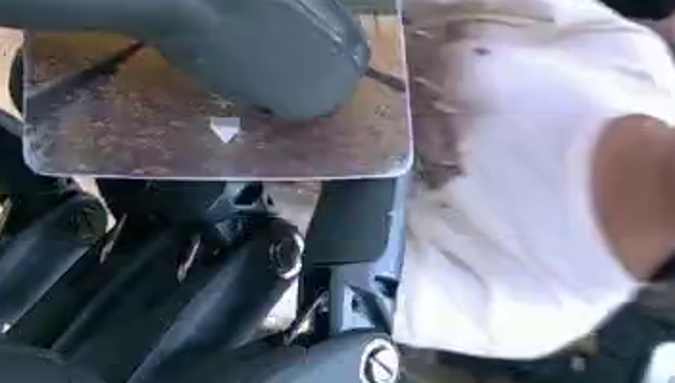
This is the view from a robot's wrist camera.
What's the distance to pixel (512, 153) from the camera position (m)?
0.741 meters or so.

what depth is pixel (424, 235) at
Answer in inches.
27.6 inches, roughly.

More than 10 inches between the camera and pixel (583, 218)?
Yes.

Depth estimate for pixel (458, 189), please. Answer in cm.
I'd estimate 73.2 centimeters.

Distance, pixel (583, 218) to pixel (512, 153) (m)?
It comes to 0.084 meters.

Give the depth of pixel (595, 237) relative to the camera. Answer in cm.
Maybe 72.4 centimeters.

